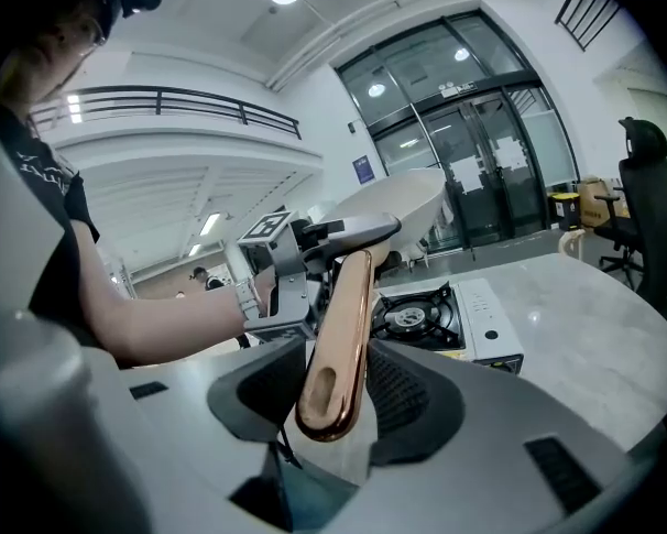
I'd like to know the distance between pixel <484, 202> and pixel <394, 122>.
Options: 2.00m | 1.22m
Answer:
2.00m
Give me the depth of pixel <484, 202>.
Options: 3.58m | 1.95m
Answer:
1.95m
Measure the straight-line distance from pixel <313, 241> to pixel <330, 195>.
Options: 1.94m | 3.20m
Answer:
3.20m
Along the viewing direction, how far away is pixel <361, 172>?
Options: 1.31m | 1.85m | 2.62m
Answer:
2.62m
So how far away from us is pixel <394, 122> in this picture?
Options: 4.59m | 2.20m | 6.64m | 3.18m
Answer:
2.20m
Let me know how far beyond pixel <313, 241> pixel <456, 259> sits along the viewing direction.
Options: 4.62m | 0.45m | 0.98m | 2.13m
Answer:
2.13m
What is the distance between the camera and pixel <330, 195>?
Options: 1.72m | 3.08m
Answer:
3.08m
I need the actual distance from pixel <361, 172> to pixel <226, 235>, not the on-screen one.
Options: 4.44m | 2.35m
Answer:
4.44m
